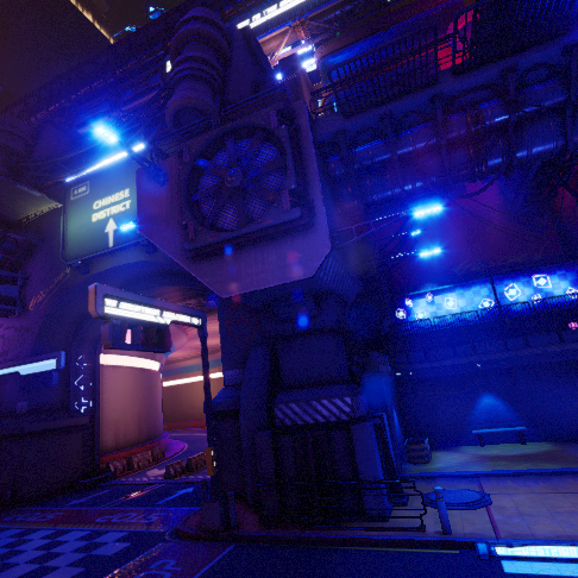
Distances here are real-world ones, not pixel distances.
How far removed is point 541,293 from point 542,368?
27.4ft

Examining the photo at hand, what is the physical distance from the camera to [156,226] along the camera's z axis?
1409cm

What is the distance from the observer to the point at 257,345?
56.3 ft

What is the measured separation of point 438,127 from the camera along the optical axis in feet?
39.9

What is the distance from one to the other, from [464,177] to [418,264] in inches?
698

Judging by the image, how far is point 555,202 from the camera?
2993 centimetres

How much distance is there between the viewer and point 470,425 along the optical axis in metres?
21.4

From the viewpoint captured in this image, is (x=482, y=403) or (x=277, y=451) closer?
(x=277, y=451)

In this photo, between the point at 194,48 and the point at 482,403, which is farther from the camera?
the point at 482,403

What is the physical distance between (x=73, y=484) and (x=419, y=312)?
85.1 ft

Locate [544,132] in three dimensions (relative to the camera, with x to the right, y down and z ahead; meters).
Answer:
(8.02, -4.98, 12.62)

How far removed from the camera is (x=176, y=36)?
773 inches

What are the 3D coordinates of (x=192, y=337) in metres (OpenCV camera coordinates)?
(-11.93, 5.81, 45.63)

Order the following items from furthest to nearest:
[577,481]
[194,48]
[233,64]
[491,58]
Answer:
[233,64]
[194,48]
[577,481]
[491,58]

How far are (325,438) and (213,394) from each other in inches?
2109

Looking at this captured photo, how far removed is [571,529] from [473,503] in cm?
264

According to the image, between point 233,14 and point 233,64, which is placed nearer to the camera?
point 233,64

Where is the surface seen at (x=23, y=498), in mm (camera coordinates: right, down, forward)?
(-14415, 11336, 19774)

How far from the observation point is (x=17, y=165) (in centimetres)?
2444

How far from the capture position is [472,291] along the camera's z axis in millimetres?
28566

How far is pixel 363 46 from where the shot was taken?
122 ft

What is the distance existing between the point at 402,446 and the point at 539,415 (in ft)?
23.3

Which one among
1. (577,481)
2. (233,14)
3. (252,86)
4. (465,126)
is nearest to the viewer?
(465,126)
